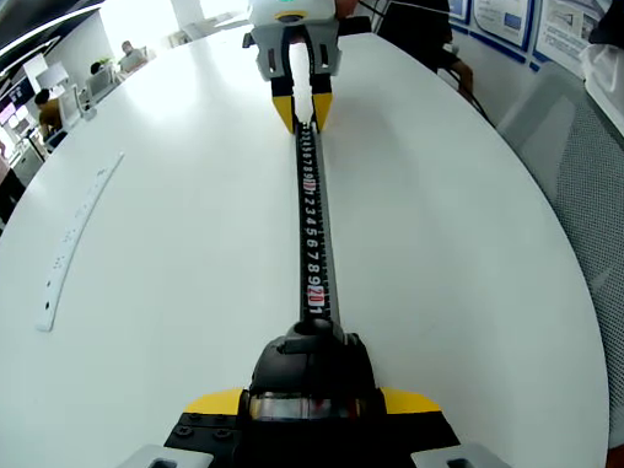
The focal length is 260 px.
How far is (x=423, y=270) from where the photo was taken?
17.7 centimetres

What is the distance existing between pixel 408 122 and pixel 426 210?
0.156 m

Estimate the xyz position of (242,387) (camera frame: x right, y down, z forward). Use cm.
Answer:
(-4.6, 9.7, 14.1)

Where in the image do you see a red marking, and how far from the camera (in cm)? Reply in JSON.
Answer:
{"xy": [312, 300], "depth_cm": 16.4}

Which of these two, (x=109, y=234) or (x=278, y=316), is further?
(x=109, y=234)

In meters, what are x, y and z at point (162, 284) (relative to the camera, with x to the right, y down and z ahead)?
(-0.128, 0.039, 0.193)

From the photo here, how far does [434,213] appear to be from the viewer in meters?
0.208

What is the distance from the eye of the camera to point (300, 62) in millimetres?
492

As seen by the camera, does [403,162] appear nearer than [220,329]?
No

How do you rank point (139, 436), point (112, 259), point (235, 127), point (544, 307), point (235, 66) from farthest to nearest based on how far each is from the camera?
1. point (235, 66)
2. point (235, 127)
3. point (112, 259)
4. point (544, 307)
5. point (139, 436)

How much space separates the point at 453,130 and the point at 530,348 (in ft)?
0.897

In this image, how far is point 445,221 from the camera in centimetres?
20.2

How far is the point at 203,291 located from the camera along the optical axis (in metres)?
0.186

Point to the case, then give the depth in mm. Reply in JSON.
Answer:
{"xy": [312, 424], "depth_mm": 65}

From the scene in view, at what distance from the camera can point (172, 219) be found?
0.776 ft

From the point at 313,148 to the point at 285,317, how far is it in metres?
0.175

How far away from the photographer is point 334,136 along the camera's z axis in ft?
0.933

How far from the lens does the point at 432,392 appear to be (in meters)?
0.127

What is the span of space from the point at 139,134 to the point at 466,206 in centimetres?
53.0
